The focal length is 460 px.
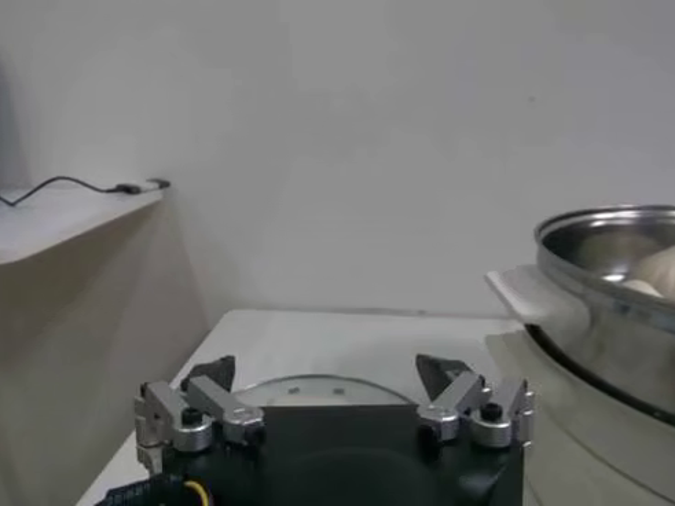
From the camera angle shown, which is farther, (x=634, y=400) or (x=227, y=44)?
(x=227, y=44)

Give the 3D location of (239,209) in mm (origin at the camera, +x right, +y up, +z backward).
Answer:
(-163, 72, -745)

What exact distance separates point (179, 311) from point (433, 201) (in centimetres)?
48.6

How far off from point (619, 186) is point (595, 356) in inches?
17.76

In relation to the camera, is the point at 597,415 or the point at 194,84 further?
the point at 194,84

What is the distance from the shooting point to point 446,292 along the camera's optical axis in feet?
2.42

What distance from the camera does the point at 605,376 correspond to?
299mm

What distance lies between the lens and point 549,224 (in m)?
0.43

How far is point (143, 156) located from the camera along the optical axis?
74.2cm

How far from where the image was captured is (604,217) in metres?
0.47

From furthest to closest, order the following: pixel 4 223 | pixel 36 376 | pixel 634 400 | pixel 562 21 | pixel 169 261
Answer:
pixel 36 376 > pixel 169 261 > pixel 562 21 > pixel 4 223 > pixel 634 400

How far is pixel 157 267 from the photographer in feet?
2.60

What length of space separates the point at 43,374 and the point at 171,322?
0.34 metres

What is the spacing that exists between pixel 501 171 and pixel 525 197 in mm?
53

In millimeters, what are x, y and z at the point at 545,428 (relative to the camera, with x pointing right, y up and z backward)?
(159, -135, -358)

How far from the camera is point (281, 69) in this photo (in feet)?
2.22

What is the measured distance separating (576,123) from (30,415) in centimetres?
116.6

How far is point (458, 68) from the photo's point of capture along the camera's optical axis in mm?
647

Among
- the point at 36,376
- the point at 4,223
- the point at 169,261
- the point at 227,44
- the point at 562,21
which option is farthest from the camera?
the point at 36,376

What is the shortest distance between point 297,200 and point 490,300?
1.122ft

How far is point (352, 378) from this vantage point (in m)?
0.57

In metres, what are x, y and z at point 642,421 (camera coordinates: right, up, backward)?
(0.182, -0.101, -0.284)
